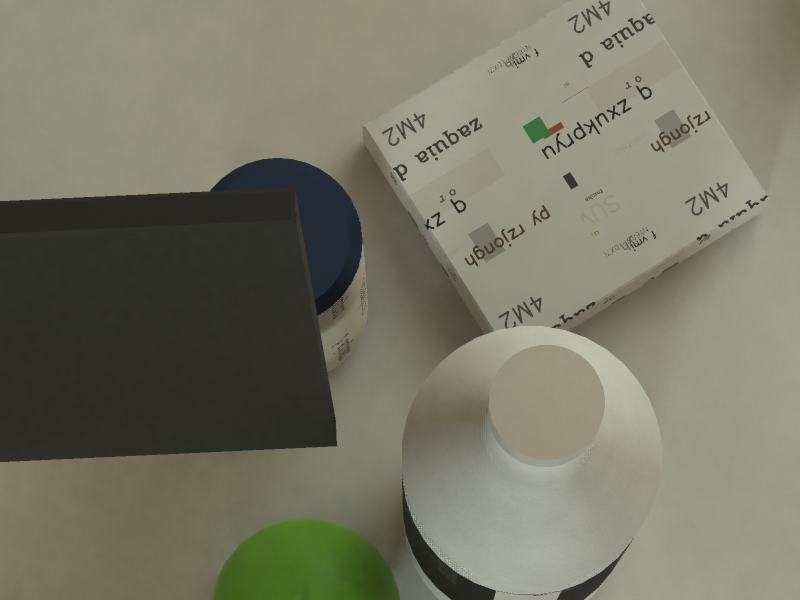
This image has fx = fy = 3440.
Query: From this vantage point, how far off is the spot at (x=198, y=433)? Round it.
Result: 104 centimeters.
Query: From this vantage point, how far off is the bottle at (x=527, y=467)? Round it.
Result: 91 centimeters.
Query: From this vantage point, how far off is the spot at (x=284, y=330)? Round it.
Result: 85 centimeters.
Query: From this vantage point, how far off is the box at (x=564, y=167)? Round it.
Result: 118 centimeters.
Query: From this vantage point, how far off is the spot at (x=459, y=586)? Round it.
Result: 107 centimeters.
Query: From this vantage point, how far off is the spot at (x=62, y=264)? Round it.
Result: 74 centimeters.
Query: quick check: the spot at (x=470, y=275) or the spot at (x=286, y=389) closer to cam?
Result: The spot at (x=286, y=389).
